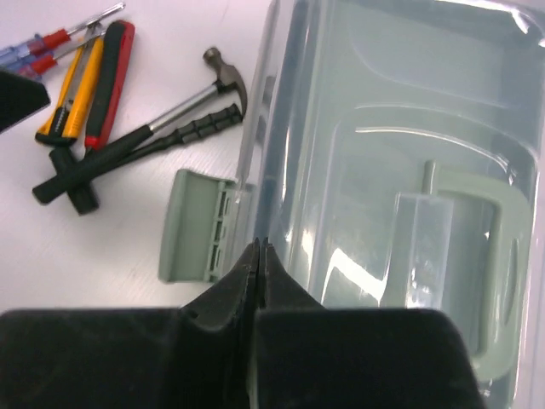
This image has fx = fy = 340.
- Guess the length of the handle near (120, 33).
- 13.5 centimeters
- will need to grip the handle near (120, 33), how wide is it
- 2.6 centimeters
